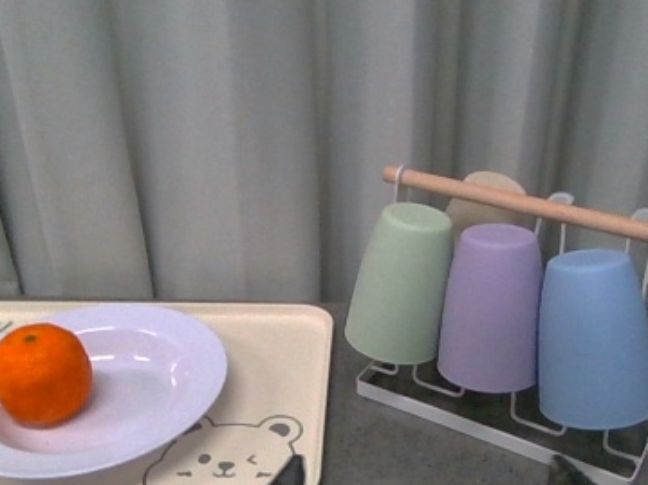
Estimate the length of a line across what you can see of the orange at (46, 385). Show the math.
Real size ≈ 7.9 cm
Opposite edges: (18, 328), (64, 420)
Apparent size = √((64 − 18)² + (420 − 328)²) = 103 px
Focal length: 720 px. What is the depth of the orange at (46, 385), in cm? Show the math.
Distance from the camera = focal length × real size ÷ apparent size = 720 × 7.9 ÷ 103 = 55.2 cm
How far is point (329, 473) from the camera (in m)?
0.530
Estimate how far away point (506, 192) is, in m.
0.541
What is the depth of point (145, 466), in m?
0.532
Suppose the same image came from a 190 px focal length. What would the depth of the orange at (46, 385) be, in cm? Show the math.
Distance from the camera = focal length × real size ÷ apparent size = 190 × 7.9 ÷ 103 = 14.6 cm
